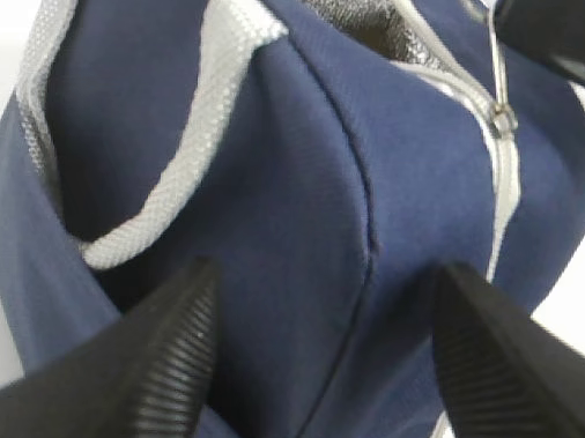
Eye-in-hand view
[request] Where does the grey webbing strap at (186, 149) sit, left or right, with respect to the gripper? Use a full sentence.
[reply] In the photo, the grey webbing strap at (186, 149) is found to the left of the gripper.
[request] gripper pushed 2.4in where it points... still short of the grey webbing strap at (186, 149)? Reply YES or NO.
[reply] NO
